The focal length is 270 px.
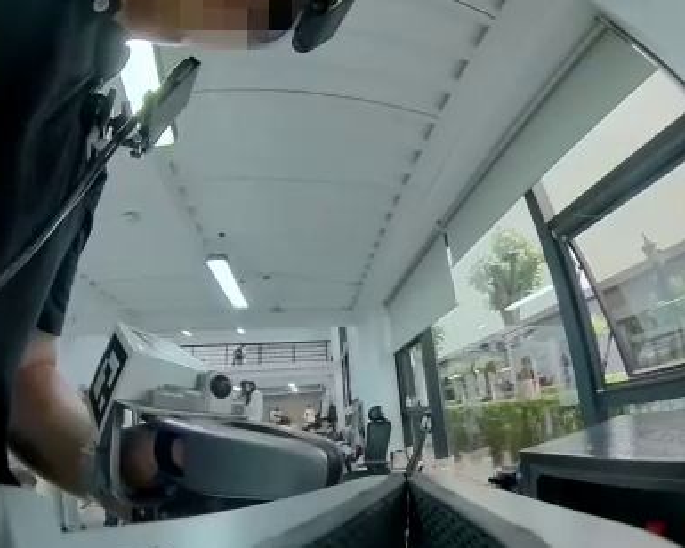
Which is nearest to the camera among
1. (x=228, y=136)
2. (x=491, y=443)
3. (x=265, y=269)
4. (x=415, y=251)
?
(x=491, y=443)

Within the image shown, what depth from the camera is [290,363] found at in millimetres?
4239

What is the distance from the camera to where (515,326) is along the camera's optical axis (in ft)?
4.39

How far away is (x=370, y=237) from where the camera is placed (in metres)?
2.86

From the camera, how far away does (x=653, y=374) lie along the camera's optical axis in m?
0.51

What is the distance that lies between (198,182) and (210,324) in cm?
241.2

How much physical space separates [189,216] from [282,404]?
3.27m

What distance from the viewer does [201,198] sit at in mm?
2269

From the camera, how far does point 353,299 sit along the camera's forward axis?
4.04 m

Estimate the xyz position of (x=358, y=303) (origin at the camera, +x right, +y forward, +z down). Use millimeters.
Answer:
(228, 3967, 425)

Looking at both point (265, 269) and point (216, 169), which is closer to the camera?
point (216, 169)

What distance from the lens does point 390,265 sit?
275.4 centimetres

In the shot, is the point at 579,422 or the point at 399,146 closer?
the point at 579,422

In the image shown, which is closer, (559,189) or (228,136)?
(559,189)

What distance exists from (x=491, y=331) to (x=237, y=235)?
2.44 meters

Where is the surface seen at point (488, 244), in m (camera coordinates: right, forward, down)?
(0.944, 1.633, -0.230)

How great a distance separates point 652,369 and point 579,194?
33.24 inches

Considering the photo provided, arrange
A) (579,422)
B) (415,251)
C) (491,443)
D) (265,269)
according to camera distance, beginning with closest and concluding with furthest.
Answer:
(579,422)
(491,443)
(415,251)
(265,269)

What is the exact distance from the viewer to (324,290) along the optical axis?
12.441 ft

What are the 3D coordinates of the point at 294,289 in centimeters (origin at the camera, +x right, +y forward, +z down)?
(-64.9, 372.3, 19.4)

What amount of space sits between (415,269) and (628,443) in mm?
2521

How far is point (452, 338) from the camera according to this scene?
6.535 ft

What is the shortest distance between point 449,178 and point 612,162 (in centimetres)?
105.0
